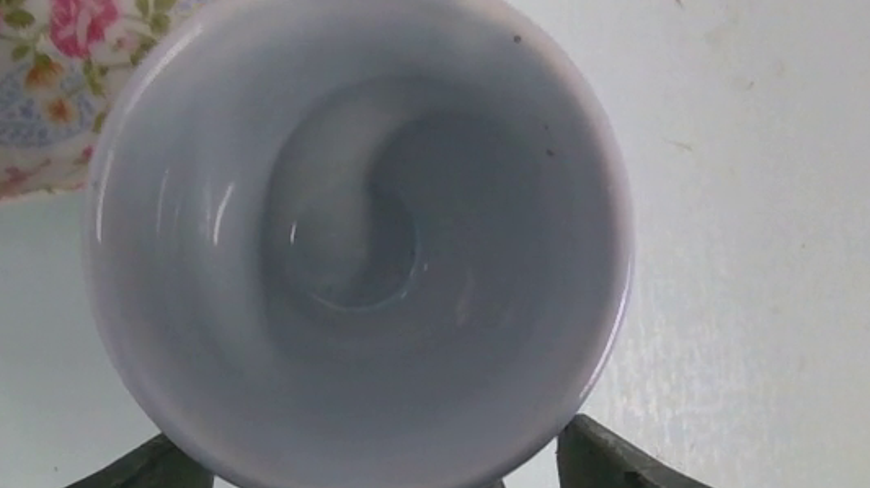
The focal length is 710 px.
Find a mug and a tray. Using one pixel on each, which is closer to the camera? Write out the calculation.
Mug: at (361, 227), depth ≈ 15.6 cm
Tray: at (5, 90), depth ≈ 18.6 cm
Depths: 15.6 < 18.6
Closer: mug
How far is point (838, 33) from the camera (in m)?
0.206
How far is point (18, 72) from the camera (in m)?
0.186
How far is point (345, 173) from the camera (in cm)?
14.8
